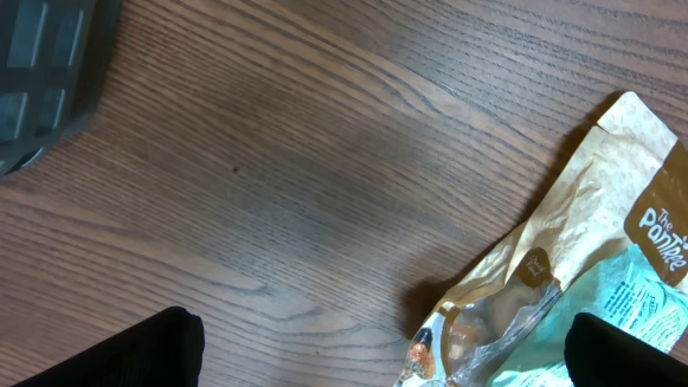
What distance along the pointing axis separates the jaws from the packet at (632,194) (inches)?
Looks like 5.0 in.

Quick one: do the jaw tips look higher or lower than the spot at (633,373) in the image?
In the image, the jaw tips appear higher than the spot at (633,373).

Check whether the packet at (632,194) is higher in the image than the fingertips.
Yes.

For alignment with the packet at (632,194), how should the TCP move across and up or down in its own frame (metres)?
The gripper should go 0.146 m to the right and 0.025 m down.

